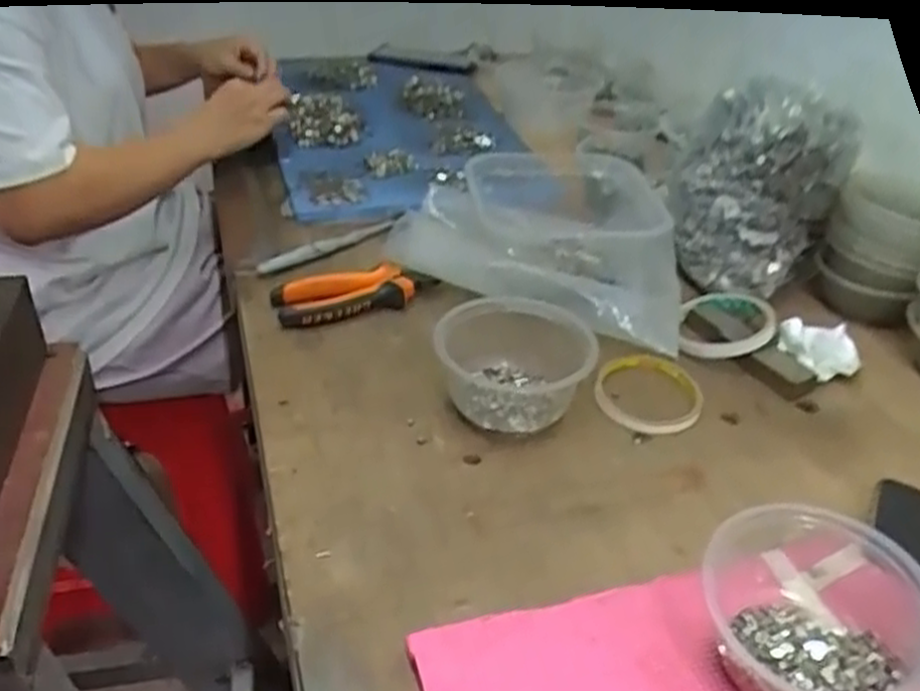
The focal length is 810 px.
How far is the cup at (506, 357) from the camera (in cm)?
61.5
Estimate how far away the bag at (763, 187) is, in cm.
75.3
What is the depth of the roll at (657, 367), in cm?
63.7
